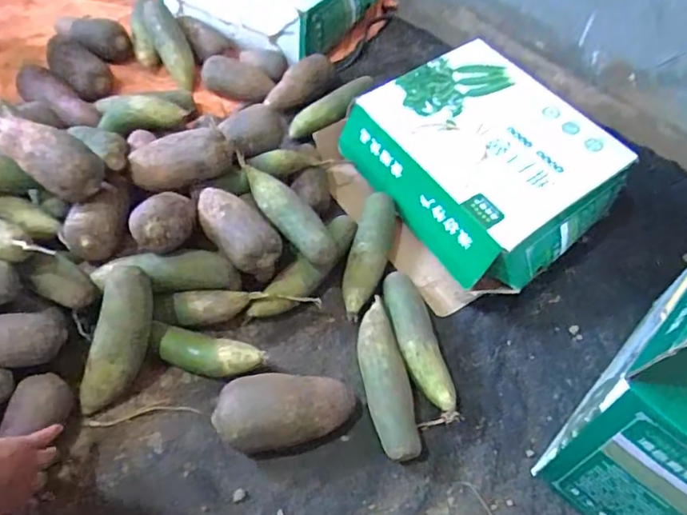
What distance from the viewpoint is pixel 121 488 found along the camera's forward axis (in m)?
0.657

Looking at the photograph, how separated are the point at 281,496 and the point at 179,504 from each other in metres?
0.118

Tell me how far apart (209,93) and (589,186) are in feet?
2.181

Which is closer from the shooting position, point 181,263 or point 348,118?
point 181,263

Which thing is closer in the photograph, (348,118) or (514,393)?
(514,393)

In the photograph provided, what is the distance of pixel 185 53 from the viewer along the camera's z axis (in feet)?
3.322

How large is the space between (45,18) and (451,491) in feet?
3.677

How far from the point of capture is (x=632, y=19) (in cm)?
96.2

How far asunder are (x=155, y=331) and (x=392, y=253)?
361 millimetres

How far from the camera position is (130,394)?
0.726m

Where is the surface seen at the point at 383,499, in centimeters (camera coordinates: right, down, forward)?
(4.7, 28.6, 66.6)

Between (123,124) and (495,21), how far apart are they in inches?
29.96

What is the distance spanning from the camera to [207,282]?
2.471 feet

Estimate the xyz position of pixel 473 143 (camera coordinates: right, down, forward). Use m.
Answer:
(0.191, -0.168, 0.831)

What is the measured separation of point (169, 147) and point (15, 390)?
36.1cm

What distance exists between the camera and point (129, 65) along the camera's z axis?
1040 millimetres

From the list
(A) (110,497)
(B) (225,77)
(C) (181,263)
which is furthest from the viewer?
(B) (225,77)

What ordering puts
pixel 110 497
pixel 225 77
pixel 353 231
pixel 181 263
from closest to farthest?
pixel 110 497 → pixel 181 263 → pixel 353 231 → pixel 225 77

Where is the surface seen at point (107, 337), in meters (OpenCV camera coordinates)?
(-0.276, 0.093, 0.660)

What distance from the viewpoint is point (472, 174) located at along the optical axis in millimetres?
802

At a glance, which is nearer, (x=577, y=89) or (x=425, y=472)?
(x=425, y=472)

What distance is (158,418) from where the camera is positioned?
703 mm

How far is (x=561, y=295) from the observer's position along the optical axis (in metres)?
0.825
